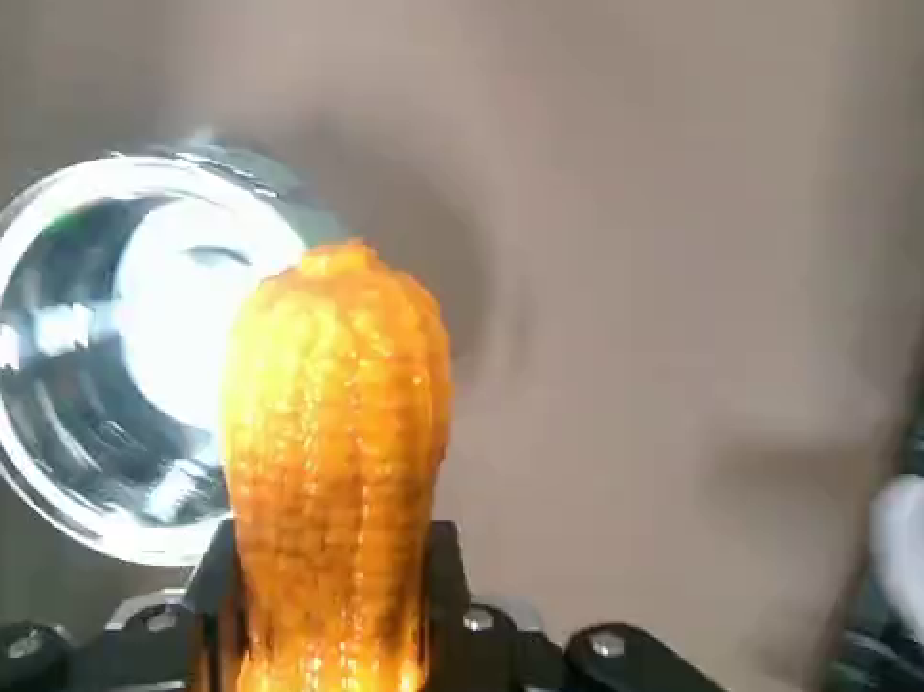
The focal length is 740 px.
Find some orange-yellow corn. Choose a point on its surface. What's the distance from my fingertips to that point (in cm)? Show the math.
Where the fingertips would meet: at (340, 553), depth ~ 15.6 cm
Orange-yellow corn: at (337, 375), depth ~ 12.1 cm
Forward = object depth - fingertip depth = 12.1 - 15.6 = -3.5 cm
Right of the fingertips ~ 0.1 cm
Down from the fingertips ~ -4.1 cm
Straight-line distance = sqrt(forward**2 + right**2 + down**2) = sqrt((-3.5)**2 + 0.1**2 + (-4.1)**2) = 5.4 cm
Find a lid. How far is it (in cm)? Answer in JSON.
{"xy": [83, 329], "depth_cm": 47.8}
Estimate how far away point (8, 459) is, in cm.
43.8
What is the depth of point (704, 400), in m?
0.497
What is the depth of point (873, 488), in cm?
48.3
